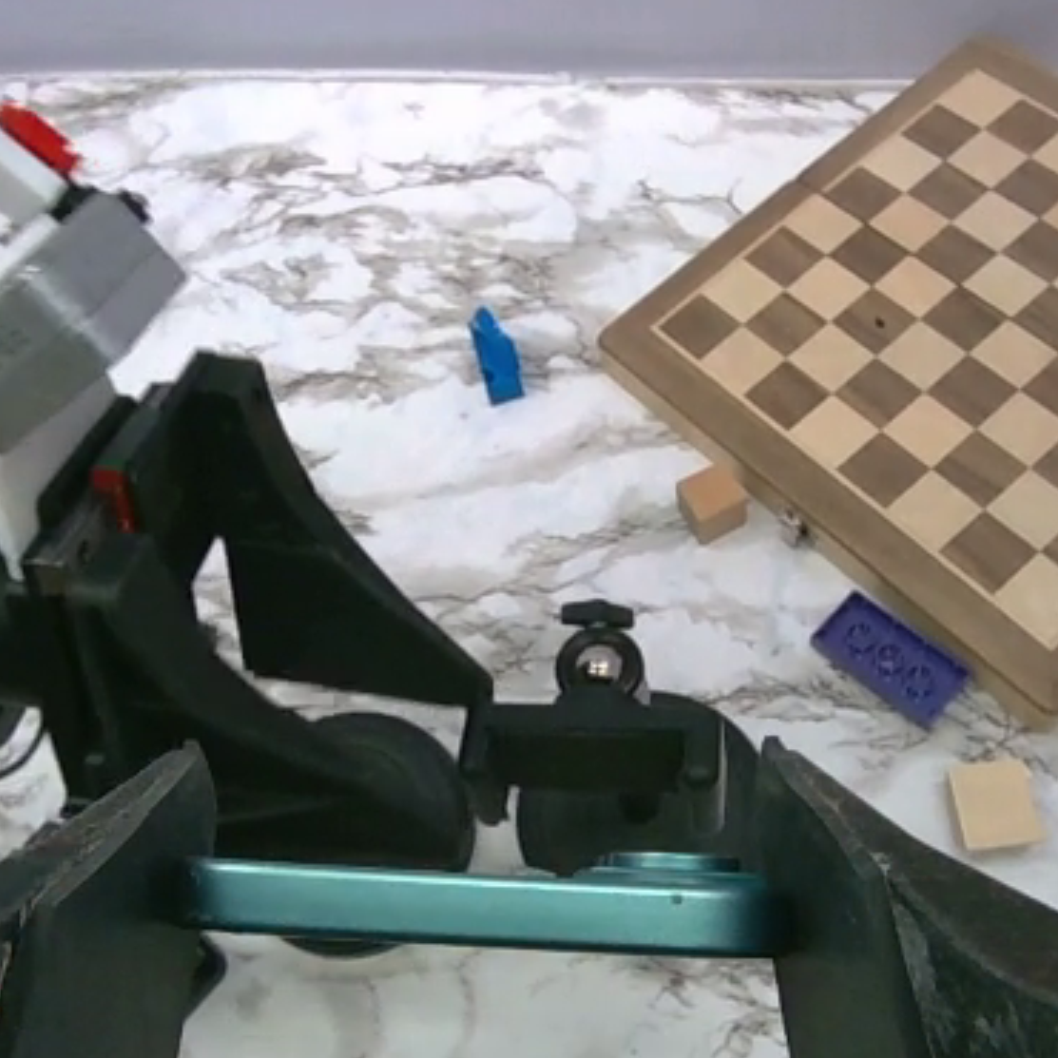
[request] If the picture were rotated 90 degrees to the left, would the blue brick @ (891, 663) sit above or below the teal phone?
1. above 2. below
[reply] 1. above
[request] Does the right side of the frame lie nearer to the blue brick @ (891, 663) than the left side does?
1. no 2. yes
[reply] 2. yes
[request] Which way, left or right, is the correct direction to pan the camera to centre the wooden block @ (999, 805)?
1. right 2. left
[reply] 1. right
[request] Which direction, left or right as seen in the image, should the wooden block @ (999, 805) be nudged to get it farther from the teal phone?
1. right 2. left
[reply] 1. right
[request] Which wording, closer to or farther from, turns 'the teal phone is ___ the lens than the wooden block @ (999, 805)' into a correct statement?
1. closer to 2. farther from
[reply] 1. closer to
